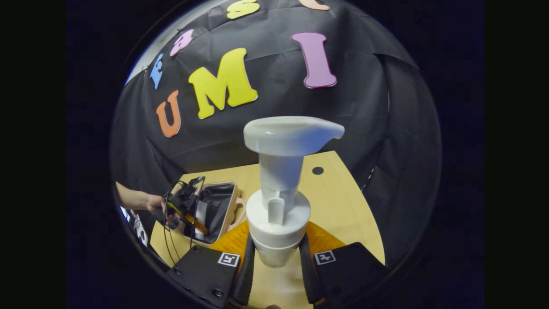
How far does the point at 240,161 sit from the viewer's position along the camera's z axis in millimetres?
849

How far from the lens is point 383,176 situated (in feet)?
2.772

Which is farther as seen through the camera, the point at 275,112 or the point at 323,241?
the point at 275,112

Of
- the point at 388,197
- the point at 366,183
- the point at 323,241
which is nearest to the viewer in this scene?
the point at 323,241

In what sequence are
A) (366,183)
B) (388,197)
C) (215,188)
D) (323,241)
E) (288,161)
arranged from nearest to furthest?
(288,161), (323,241), (215,188), (388,197), (366,183)

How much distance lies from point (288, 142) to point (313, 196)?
0.535 m

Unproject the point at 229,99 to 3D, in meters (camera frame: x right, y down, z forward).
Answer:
(-0.214, -0.310, 0.630)

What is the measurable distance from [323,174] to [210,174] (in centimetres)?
67.0

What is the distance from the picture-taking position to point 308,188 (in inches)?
22.91

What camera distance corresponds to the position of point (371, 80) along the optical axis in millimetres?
555

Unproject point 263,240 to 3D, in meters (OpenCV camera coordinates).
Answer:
(-0.008, 0.070, 0.086)

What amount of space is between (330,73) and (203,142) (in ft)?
2.609

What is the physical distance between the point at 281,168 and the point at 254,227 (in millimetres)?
52

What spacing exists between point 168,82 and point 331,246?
0.993m

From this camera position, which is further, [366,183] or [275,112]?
[366,183]

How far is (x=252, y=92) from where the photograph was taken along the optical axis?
60.7 centimetres

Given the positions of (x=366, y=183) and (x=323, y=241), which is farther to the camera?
(x=366, y=183)

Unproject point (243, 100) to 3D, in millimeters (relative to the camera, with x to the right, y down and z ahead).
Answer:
(-145, -296, 633)

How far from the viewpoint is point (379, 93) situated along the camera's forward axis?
59.2cm

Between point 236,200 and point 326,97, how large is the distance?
0.679 meters

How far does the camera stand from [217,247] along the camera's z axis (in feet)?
0.271

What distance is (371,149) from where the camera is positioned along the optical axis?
81.0cm

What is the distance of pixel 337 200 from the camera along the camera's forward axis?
48.7cm
